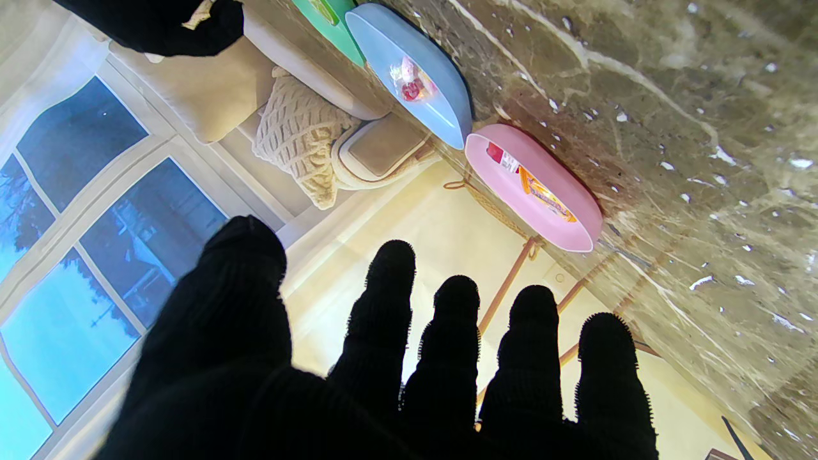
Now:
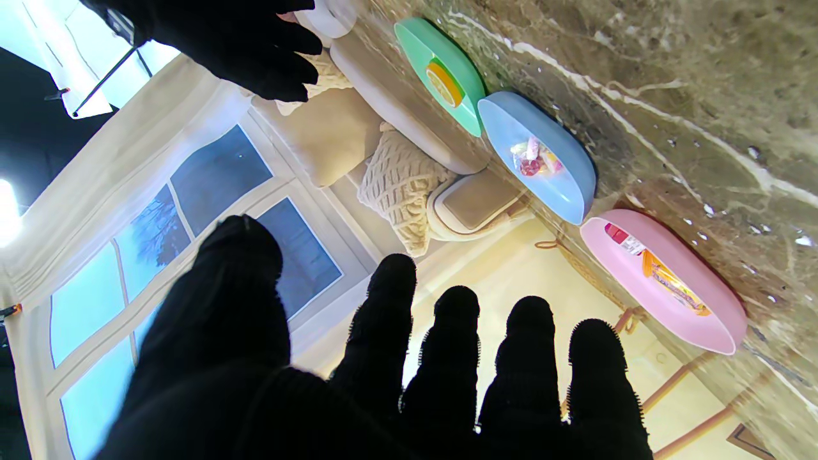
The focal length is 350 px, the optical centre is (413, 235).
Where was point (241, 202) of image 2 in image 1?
[113, 166]
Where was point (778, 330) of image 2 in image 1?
[625, 221]
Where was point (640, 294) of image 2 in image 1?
[527, 214]
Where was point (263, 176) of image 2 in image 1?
[136, 135]
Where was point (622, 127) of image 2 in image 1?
[471, 24]
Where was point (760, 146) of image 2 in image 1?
[570, 14]
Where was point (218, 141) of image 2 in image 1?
[73, 98]
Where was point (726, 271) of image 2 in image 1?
[580, 170]
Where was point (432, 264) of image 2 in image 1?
[342, 214]
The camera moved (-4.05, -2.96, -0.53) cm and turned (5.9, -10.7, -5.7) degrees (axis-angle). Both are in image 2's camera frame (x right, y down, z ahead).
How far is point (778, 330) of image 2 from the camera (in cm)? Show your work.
Same point in image 1: (625, 221)
Lens distortion: too large to triangulate
Estimated depth ≈ 21.5 cm
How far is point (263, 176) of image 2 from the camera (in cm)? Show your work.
Same point in image 1: (136, 135)
Lens distortion: small
Without the rotation = (136, 135) rotated by (-5.9, 10.7, 5.7) degrees = (242, 162)
Disparity in x = 242 - 263 = -21 px
Pixels from centre = 242 - 413 = -171 px
Depth = (focal length × move right - pixels from centre × move ahead) / disparity = (350 × (-4.05) - (-171) × (-0.53)) / (-21) = (-1417.5 - 90.63) / (-21) = -1508.13 / (-21) = 71.8 cm
